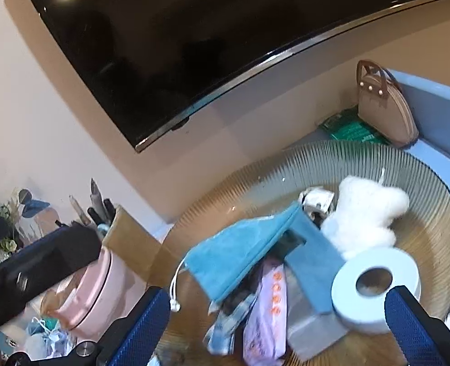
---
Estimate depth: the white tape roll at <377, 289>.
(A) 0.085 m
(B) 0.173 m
B
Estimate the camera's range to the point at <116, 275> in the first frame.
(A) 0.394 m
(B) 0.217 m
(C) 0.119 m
B
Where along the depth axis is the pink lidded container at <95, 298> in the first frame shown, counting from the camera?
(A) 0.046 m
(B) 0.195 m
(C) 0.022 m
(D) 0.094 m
B
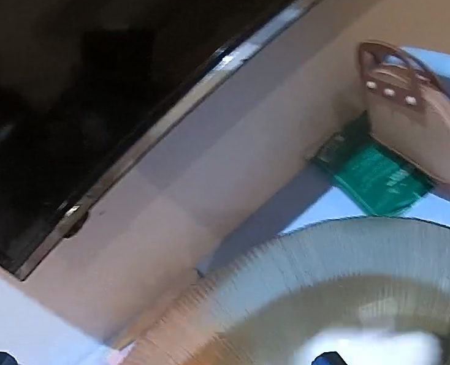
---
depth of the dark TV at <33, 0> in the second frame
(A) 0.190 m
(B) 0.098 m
A
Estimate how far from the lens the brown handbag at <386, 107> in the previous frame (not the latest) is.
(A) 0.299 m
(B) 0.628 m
A
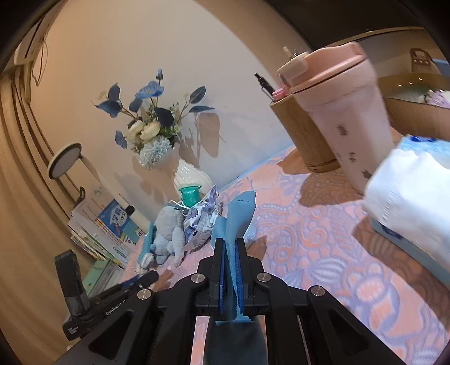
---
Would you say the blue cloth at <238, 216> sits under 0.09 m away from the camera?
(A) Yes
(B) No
B
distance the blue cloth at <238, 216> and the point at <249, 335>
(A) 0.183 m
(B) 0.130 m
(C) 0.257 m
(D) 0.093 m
D
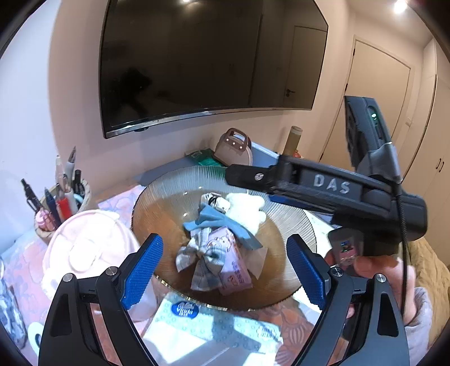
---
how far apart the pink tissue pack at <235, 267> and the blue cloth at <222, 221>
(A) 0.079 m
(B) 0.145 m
A
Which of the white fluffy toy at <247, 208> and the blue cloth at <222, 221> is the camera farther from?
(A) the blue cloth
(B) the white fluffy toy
B
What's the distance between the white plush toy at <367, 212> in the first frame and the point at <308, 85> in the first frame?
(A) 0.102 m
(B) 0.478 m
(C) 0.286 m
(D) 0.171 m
C
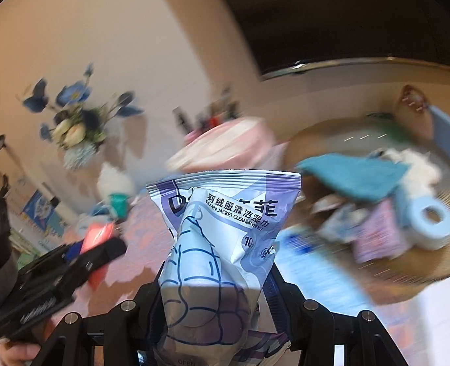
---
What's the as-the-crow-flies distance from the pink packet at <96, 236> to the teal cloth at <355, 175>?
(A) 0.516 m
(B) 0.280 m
B
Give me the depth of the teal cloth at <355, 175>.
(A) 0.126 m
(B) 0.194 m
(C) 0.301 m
B
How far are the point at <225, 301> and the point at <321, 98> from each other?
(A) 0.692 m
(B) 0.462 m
B
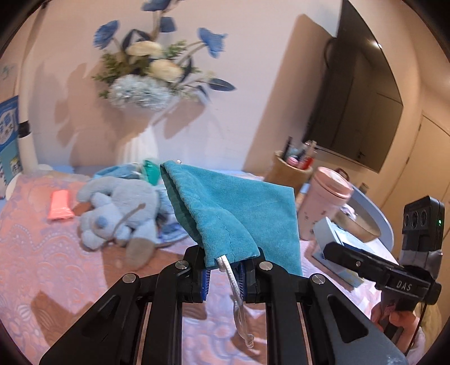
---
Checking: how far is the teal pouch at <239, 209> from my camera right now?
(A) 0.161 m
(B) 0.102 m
B
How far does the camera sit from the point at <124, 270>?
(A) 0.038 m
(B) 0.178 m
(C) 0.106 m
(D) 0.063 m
B
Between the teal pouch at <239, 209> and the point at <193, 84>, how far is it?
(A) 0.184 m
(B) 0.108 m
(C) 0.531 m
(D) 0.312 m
D
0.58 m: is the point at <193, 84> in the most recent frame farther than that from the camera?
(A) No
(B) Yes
A
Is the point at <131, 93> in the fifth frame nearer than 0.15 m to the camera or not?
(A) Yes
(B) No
B
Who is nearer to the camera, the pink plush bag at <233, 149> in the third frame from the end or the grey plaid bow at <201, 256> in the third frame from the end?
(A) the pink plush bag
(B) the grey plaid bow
B
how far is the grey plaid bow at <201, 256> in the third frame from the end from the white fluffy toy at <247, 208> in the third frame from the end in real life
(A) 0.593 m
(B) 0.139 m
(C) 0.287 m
B
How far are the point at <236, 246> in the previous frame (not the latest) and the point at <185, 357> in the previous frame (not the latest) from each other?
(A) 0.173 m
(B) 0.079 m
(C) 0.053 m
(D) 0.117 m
C
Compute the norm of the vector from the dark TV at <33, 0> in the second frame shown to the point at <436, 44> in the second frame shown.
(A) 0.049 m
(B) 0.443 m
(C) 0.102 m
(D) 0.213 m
B
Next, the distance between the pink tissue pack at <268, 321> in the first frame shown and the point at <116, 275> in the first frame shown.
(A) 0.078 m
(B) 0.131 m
B
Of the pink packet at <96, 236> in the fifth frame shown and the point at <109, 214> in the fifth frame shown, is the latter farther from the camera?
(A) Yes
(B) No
A
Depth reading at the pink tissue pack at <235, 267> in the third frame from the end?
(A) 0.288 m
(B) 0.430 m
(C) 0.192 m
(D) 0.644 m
C
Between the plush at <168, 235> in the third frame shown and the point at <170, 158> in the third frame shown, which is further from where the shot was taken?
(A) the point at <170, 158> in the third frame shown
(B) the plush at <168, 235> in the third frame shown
A
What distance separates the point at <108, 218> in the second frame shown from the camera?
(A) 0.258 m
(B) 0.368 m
B
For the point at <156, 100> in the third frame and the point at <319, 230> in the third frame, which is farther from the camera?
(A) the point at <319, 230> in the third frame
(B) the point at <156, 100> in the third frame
B
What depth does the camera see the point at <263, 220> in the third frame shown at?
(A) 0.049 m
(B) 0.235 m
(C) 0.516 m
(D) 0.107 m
B
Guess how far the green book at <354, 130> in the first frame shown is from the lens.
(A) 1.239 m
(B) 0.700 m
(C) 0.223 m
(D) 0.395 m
D
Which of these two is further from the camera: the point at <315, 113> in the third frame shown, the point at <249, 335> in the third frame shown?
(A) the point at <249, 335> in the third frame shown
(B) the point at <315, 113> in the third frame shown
B
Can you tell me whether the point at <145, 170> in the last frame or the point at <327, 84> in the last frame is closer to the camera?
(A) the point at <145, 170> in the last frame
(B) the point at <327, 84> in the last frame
A
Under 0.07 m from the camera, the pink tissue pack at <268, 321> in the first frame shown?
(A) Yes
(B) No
B
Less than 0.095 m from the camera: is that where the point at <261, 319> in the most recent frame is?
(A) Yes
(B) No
B
